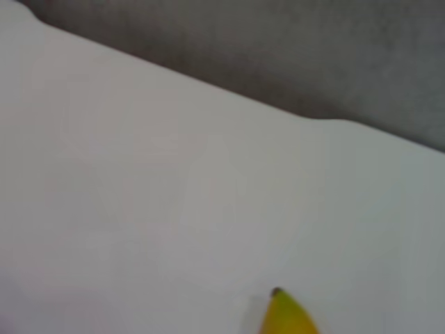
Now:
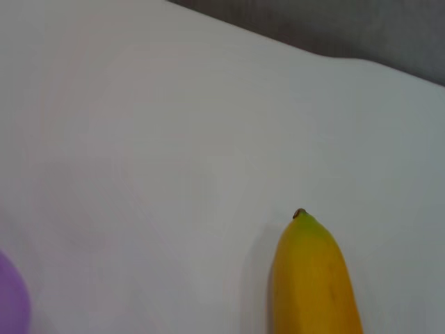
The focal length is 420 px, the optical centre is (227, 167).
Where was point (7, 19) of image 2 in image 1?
[11, 93]
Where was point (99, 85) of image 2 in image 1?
[98, 161]
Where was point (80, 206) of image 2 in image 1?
[83, 289]
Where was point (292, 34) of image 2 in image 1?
[276, 93]
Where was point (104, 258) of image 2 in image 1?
out of view
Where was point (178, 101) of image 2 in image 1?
[170, 172]
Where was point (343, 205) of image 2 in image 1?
[319, 275]
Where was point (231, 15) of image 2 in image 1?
[219, 74]
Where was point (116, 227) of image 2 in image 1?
[115, 309]
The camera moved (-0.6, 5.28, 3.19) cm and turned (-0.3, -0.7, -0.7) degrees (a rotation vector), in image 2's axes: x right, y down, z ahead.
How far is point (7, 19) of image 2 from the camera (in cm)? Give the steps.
Same point in image 1: (11, 93)
Lens distortion: small
With the camera's turn undone = (11, 93) rotated by (0.3, 0.7, 0.7) degrees = (18, 89)
Shift in y = 89 - 19 = 70 px
Pixels from centre = 89 - 167 = -78 px
Depth = (focal length · move down - pixels from centre · move ahead) / shift = (420 · 5.28 - (-78) · 3.19) / 70 = (2217.6 - (-248.82)) / 70 = 2466.42 / 70 = 35.2 cm
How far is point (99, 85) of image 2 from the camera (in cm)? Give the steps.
Same point in image 1: (98, 161)
Lens distortion: small
With the camera's turn undone = (98, 161) rotated by (0.3, 0.7, 0.7) degrees = (104, 157)
Shift in y = 157 - 85 = 72 px
Pixels from centre = 157 - 167 = -10 px
Depth = (focal length · move down - pixels from centre · move ahead) / shift = (420 · 5.28 - (-10) · 3.19) / 72 = (2217.6 - (-31.9)) / 72 = 2249.5 / 72 = 31.2 cm
